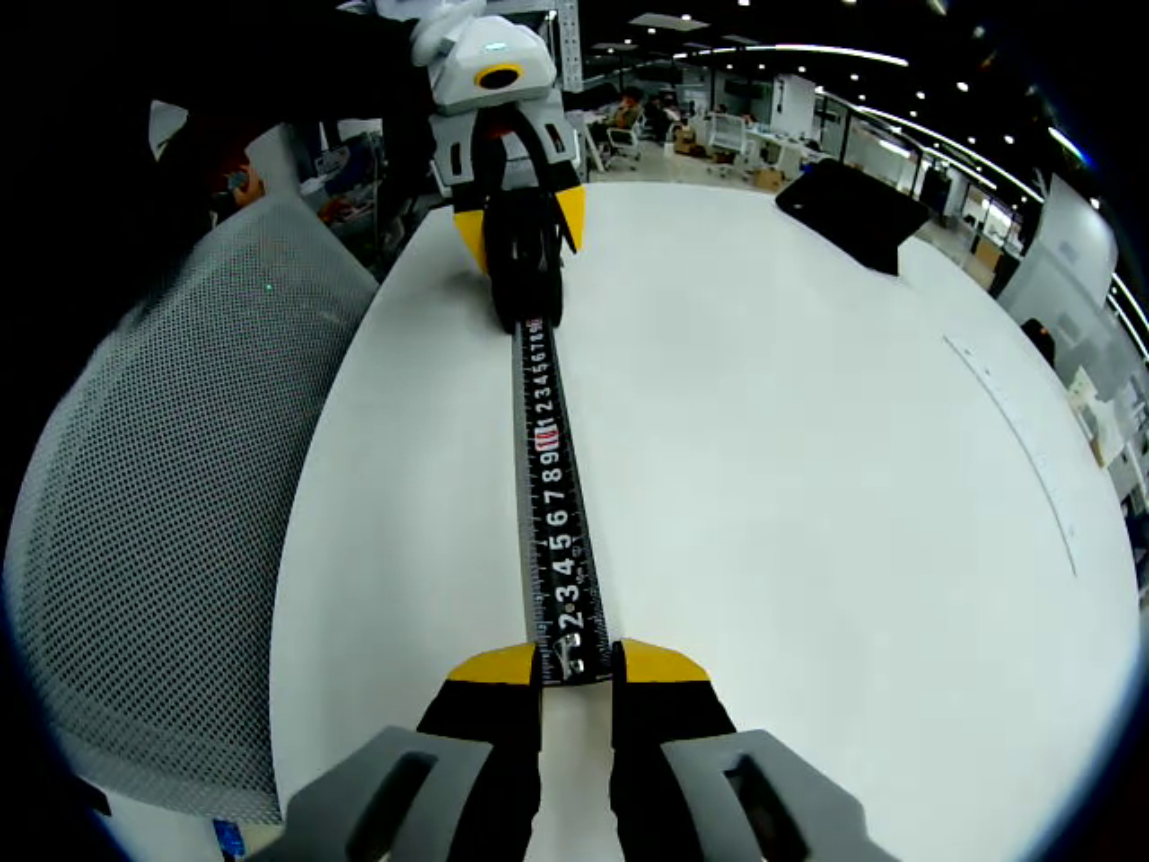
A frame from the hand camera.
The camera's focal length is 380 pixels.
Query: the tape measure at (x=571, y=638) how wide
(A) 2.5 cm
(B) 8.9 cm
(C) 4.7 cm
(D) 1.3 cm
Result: (A) 2.5 cm
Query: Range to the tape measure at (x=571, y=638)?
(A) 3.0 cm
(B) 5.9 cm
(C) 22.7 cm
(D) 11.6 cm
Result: (D) 11.6 cm
